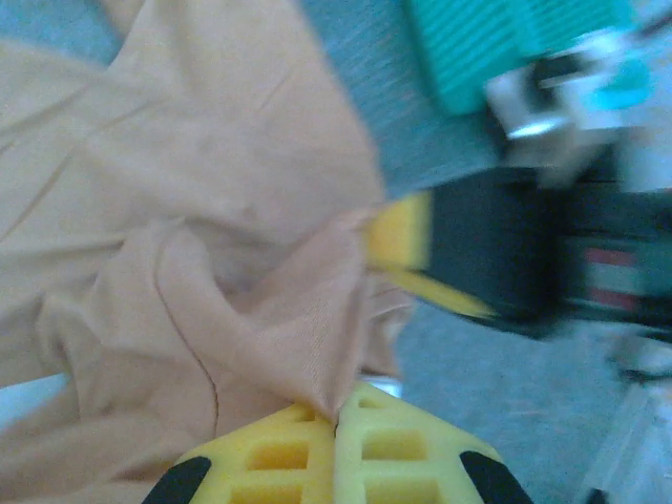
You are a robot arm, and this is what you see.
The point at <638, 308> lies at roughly fourteen centimetres from the camera.
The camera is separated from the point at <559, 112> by nineteen centimetres.
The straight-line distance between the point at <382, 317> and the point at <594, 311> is eighteen centimetres.
